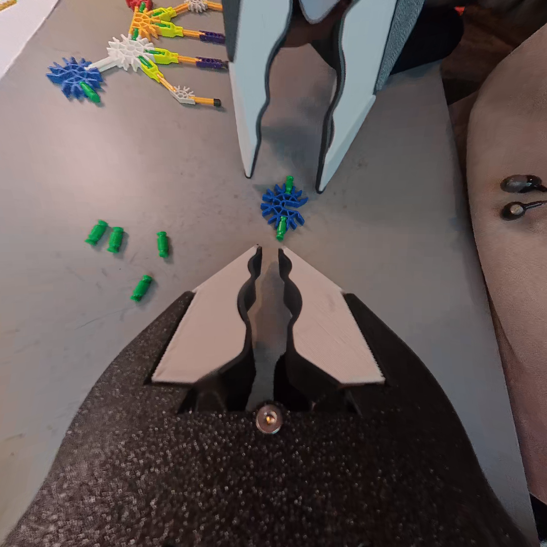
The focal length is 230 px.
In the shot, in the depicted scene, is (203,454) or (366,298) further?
(366,298)

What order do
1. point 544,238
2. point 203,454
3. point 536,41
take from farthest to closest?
point 536,41, point 544,238, point 203,454

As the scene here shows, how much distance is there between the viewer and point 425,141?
221 mm

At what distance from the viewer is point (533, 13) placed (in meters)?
0.213

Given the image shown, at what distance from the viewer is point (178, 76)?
205mm

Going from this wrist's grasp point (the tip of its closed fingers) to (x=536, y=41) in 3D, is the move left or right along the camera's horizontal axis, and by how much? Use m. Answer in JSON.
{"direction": "right", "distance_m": 0.196}

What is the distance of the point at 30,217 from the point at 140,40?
0.592 feet

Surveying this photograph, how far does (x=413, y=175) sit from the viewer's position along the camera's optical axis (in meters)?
0.207

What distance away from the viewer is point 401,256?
0.596 ft

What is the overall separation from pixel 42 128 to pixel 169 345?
0.716 feet

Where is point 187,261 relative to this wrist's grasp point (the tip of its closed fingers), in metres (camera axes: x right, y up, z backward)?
(-0.060, -0.006, -0.007)

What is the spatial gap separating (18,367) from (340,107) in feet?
0.792

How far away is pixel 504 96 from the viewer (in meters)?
0.184

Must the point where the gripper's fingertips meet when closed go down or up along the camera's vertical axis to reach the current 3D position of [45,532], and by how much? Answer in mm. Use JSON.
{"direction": "down", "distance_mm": 59}

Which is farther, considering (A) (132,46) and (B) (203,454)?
(A) (132,46)

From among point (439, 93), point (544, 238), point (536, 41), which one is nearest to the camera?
point (544, 238)

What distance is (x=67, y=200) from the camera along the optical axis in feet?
0.527

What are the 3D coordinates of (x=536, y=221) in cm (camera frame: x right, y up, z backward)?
(17.3, 3.4, -15.1)

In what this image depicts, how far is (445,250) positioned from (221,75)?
0.825 feet

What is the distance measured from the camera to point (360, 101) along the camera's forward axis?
0.139 meters

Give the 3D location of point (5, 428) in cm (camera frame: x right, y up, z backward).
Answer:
(-14.1, -8.2, -12.1)

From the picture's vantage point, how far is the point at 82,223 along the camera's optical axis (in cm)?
15.7

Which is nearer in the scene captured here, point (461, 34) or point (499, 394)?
point (499, 394)

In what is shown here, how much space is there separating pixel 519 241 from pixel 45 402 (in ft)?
1.011

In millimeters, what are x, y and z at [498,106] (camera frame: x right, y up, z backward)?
(184, 137, -188)

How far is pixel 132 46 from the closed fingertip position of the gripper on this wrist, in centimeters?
22.6

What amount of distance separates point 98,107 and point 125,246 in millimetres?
126
